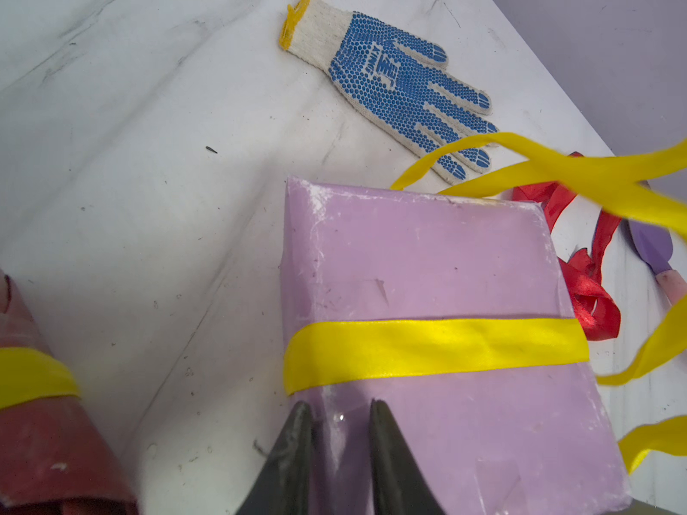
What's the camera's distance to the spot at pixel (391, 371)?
102 millimeters.
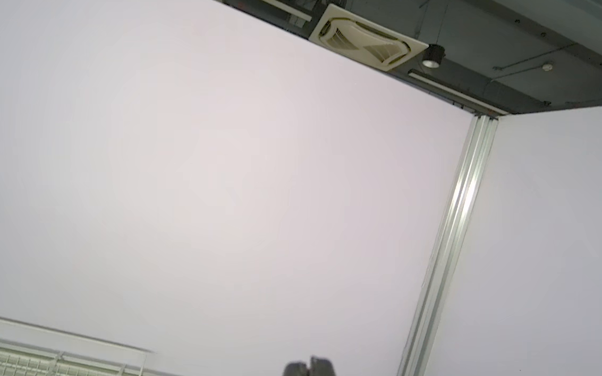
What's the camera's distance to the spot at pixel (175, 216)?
560 millimeters.
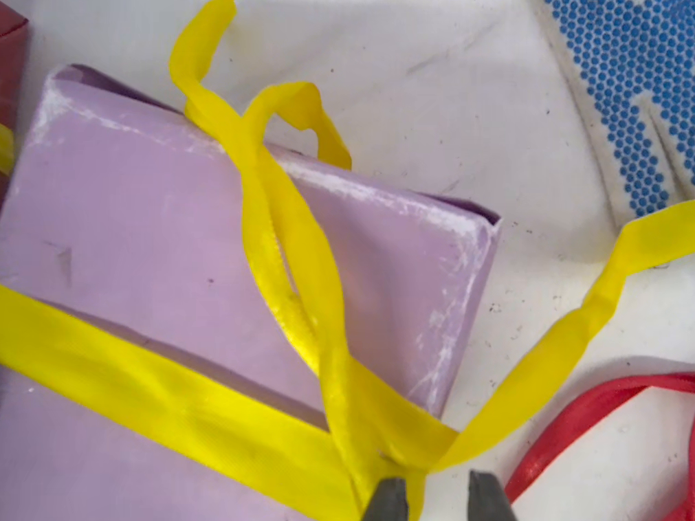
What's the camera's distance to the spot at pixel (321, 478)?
120 millimeters.
